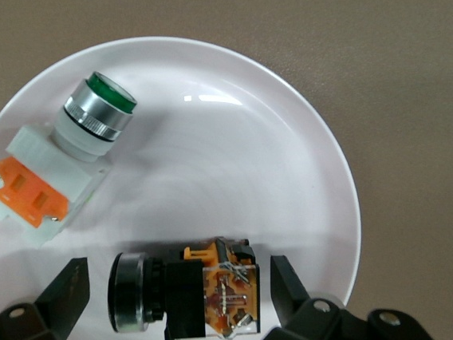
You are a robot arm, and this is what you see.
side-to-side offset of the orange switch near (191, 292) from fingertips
0.7 centimeters right
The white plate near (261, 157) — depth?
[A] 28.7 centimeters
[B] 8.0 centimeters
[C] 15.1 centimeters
[C]
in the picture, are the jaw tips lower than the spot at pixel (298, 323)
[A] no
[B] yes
[A]
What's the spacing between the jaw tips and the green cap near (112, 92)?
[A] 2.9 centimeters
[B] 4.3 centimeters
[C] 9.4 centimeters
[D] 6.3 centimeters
[C]
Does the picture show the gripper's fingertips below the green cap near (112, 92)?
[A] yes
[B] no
[A]
